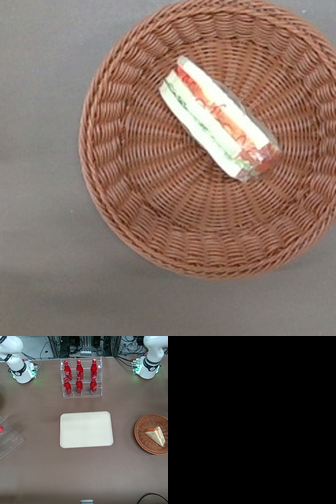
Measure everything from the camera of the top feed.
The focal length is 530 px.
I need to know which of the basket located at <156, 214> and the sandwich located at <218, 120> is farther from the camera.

the basket

